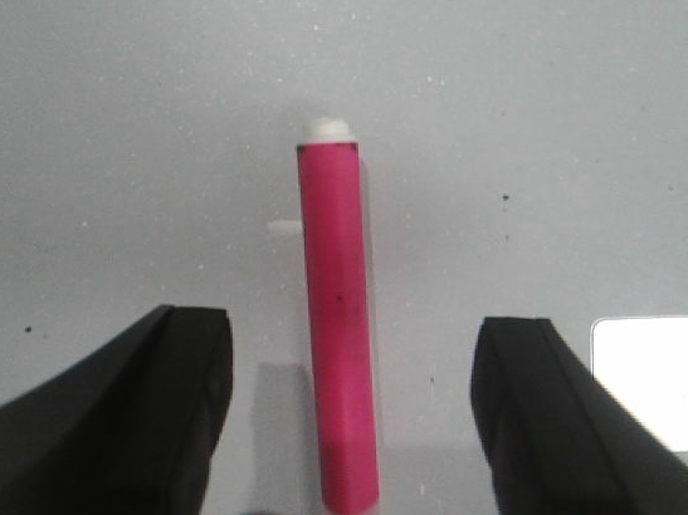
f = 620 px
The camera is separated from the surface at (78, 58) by 6.1 inches.
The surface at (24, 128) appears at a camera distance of 6.3 inches.
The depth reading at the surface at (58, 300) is 6.5 inches.
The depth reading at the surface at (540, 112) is 5.8 inches.
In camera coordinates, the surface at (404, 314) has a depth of 6.2 inches.
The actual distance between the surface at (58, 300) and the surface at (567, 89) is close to 5.5 inches.
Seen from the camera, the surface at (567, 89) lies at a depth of 5.8 inches.
